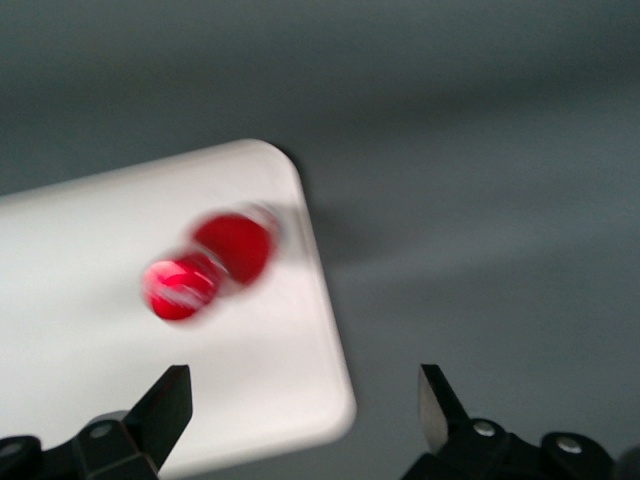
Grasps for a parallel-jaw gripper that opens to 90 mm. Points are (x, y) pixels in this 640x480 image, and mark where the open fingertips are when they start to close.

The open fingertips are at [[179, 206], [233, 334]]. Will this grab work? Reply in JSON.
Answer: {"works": true}

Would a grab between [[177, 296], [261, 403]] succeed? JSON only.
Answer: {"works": false, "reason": "finger_hits_object"}

